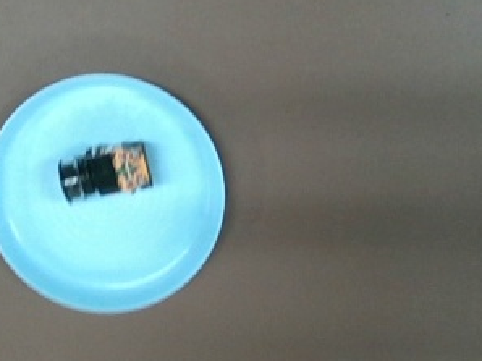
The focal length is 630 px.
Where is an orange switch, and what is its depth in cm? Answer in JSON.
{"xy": [105, 172], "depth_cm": 46.5}
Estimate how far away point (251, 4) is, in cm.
46.9
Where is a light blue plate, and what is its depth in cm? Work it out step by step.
Location: (110, 254)
Opposite edges: (105, 75), (105, 313)
Size in pixels = 313 - 75 = 238 px
Physical size ≈ 18.7 cm
Distance = focal length · physical size / size in pixels = 630 · 18.7 / 238 = 49.5 cm
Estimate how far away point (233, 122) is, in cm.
48.6
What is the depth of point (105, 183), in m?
0.47
